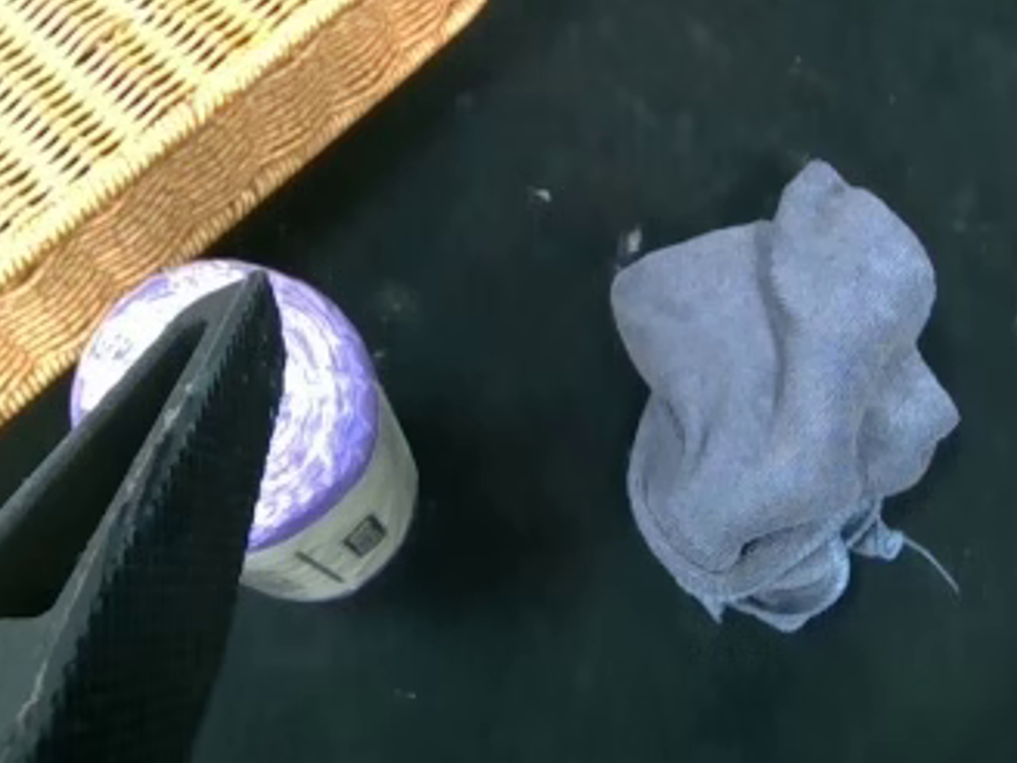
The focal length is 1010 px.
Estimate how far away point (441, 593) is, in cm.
29.9
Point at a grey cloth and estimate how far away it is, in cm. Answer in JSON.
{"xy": [770, 314], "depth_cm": 28.6}
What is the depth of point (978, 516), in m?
0.321
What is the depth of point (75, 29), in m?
0.348
